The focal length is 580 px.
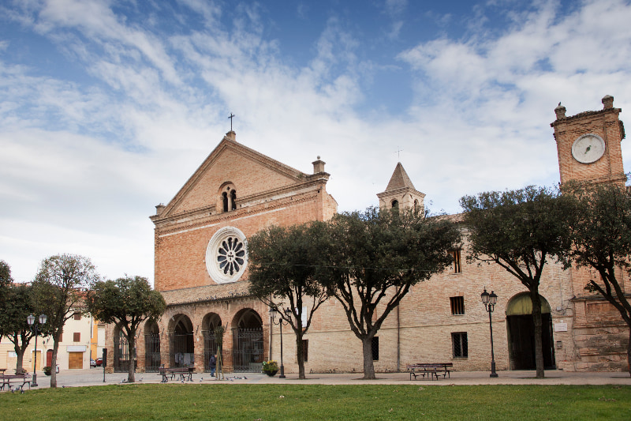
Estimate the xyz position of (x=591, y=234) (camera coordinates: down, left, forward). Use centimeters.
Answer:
(81, -908, 1895)

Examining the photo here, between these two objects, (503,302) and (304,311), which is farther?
(304,311)

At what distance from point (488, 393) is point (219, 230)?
29.3 metres

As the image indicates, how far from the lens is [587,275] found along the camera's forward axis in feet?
82.6

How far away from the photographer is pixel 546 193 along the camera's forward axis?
2061cm

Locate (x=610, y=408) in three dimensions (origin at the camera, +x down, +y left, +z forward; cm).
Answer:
(406, -605, 1179)

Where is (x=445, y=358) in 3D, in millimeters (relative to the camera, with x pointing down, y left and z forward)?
(7353, -6468, 28688)

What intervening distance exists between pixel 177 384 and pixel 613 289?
1929 centimetres

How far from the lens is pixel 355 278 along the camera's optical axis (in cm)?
2772

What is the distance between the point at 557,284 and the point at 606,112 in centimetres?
806

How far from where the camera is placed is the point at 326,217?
119 ft

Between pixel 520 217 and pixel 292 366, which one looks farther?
pixel 292 366

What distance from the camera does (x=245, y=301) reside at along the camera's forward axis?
36406 millimetres

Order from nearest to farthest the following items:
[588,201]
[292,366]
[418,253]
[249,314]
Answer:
[588,201]
[418,253]
[292,366]
[249,314]

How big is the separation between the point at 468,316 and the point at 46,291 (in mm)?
19660

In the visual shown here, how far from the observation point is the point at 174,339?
4122cm

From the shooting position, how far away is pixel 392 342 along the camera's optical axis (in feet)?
100

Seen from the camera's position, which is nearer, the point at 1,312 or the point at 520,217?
the point at 520,217

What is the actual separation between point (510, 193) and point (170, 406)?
13771 mm

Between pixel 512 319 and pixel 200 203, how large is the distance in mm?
25135

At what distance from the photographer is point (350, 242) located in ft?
80.5

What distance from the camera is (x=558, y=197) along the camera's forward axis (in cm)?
2002

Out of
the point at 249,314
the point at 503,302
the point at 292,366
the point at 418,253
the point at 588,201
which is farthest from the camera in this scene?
the point at 249,314
